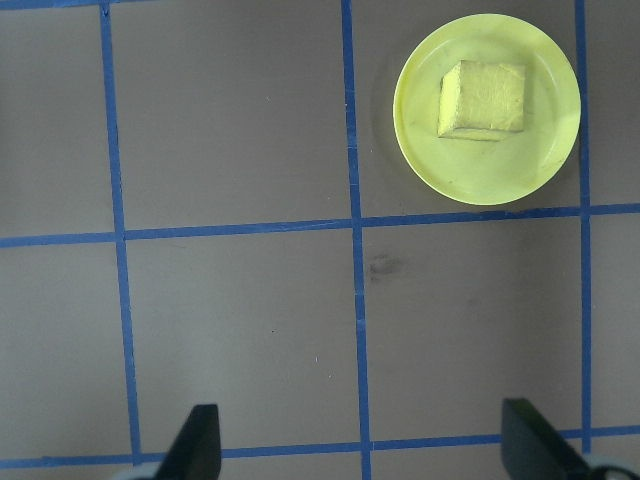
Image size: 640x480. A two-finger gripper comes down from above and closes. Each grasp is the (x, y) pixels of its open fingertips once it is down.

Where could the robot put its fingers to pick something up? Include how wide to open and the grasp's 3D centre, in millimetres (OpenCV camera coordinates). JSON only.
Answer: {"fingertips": [[462, 149], [492, 58]], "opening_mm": 88, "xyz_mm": [146, -128, 438]}

